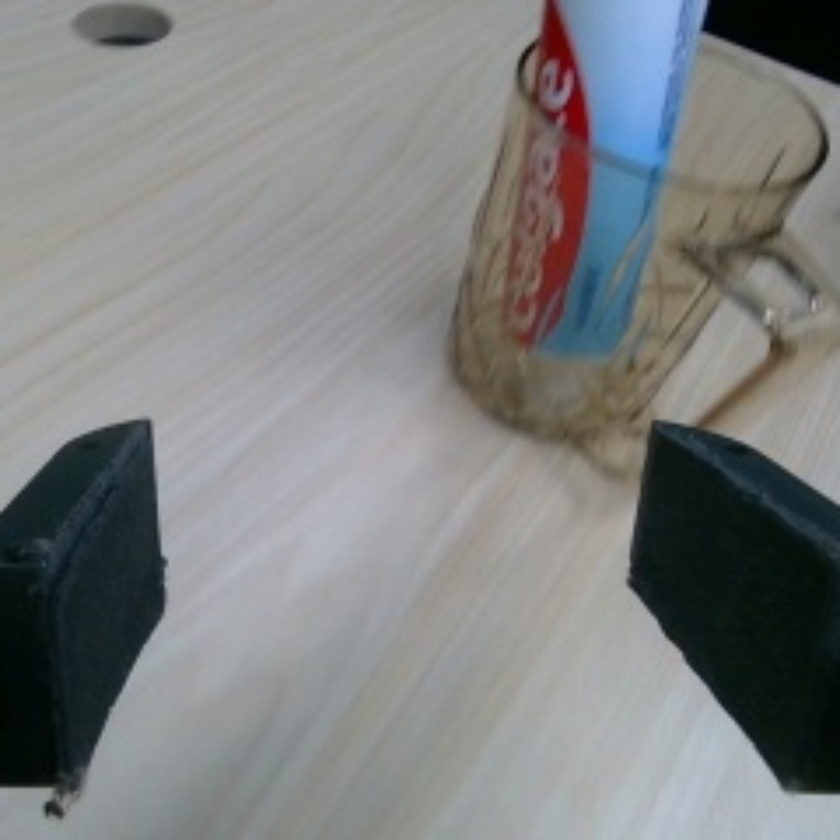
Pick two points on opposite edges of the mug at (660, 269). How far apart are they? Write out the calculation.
True size ≈ 12.7 cm
Opposite edges: (605, 470), (722, 49)
Size in the image = √((722 - 605)² + (470 - 49)²) = 437 px
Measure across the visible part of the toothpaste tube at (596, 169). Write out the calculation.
True size ≈ 3.3 cm
Opposite edges: (525, 153), (654, 183)
Size in the image = √((654 - 525)² + (183 - 153)²) = 132 px
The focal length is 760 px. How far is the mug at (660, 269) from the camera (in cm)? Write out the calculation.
Distance from the camera = focal length · true size / size in the image = 760 · 12.7 / 437 = 22.1 cm
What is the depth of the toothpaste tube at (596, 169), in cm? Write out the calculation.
Distance from the camera = focal length · true size / size in the image = 760 · 3.3 / 132 = 19.0 cm
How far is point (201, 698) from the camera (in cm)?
18.7
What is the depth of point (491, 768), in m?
0.18
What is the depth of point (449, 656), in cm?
20.0
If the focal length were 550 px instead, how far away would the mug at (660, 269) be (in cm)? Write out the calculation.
Distance from the camera = focal length · true size / size in the image = 550 · 12.7 / 437 = 16.0 cm
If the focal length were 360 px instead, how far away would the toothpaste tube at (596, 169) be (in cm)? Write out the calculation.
Distance from the camera = focal length · true size / size in the image = 360 · 3.3 / 132 = 9.0 cm
